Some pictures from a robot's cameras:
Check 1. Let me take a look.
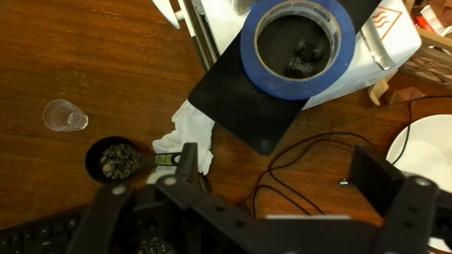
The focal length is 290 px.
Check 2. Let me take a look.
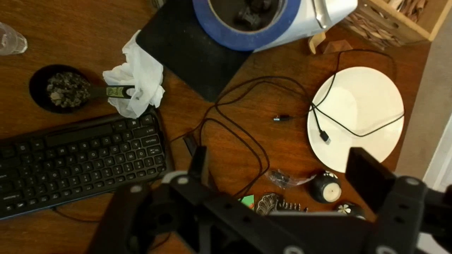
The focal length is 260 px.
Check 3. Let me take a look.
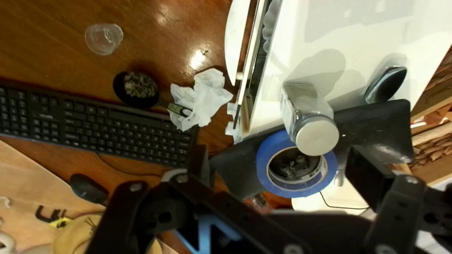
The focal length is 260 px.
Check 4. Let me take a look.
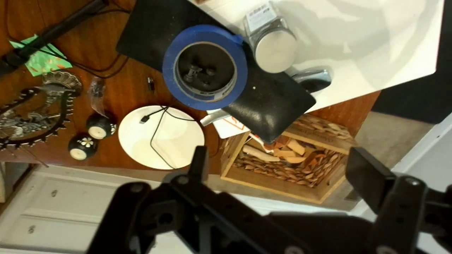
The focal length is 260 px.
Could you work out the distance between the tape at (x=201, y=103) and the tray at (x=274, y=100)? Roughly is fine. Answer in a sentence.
Between the tape at (x=201, y=103) and the tray at (x=274, y=100), the distance is 4 in.
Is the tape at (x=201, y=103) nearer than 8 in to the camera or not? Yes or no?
no
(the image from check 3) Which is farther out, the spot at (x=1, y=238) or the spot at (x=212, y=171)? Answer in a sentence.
Depth comparison of the spot at (x=1, y=238) and the spot at (x=212, y=171): the farther is the spot at (x=1, y=238).
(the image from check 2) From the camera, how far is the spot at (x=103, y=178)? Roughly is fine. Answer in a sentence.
The distance from the camera to the spot at (x=103, y=178) is 19 in.
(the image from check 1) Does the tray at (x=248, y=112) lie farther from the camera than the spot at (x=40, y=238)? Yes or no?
no
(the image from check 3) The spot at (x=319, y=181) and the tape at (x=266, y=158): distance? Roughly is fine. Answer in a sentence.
The vector from the spot at (x=319, y=181) to the tape at (x=266, y=158) has a length of 3 in.
